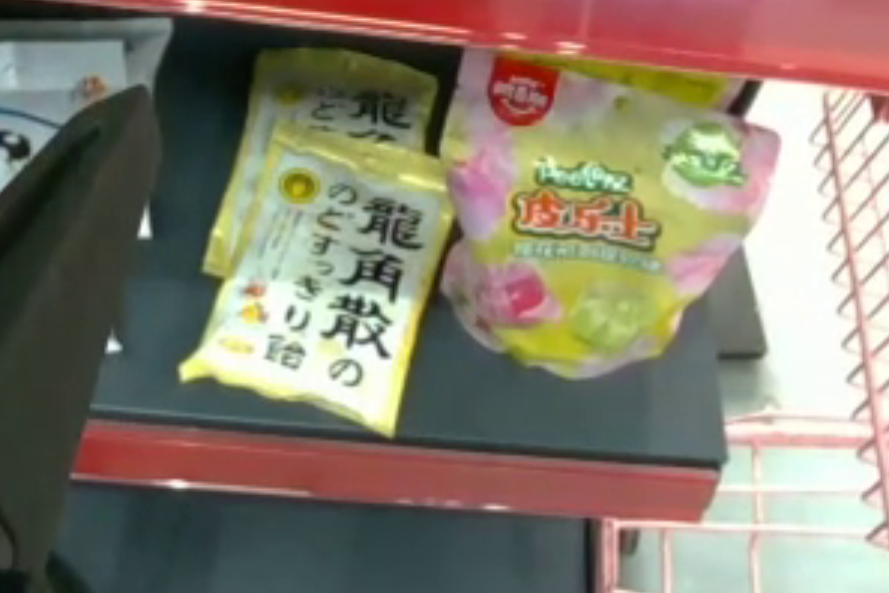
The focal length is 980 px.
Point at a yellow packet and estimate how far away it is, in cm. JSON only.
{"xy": [309, 339], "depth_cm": 59.1}
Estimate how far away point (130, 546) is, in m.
0.90
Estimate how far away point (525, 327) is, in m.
0.59
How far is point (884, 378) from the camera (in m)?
0.50
